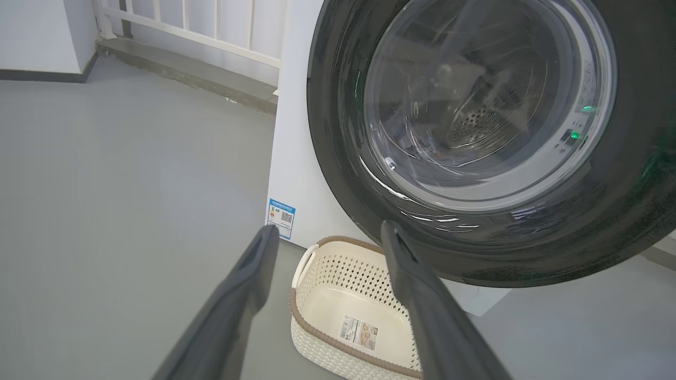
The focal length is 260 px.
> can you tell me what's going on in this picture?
a gripper with two dark fingers is pointing down toward a cream basket on a grey floor, next to a white front-loading washing machine with a dark round door.
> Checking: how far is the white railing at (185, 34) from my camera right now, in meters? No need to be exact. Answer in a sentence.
Relative to the camera, the white railing at (185, 34) sits at a depth of 1.17 metres.
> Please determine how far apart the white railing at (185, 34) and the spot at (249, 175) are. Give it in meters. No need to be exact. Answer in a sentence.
In the real scene, the white railing at (185, 34) and the spot at (249, 175) are separated by 0.85 metres, point to point.
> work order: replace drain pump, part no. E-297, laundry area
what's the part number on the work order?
the part number is E-297.
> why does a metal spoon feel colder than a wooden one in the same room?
metal conducts heat away from your hand faster than wood does.
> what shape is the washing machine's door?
it's round.
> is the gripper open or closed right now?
it's open, with a clear gap between the two fingers.
